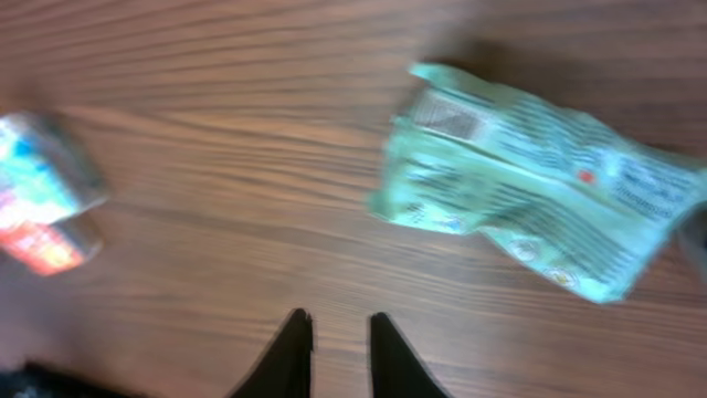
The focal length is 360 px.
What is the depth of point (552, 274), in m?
0.151
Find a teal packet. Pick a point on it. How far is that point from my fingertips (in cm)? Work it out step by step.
Where the fingertips would meet: pixel (349, 329), depth ≈ 9.5 cm
Teal packet: pixel (509, 169), depth ≈ 14.7 cm
Ahead = object depth − fingertip depth = 14.7 − 9.5 = 5.2 cm
Right of the fingertips ≈ 6.6 cm
Down from the fingertips ≈ -4.6 cm
Straight-line distance = √(ahead² + right² + down²) = √(5.2² + 6.6² + (-4.6)²) = 9.6 cm
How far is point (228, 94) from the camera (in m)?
0.197
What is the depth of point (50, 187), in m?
0.240
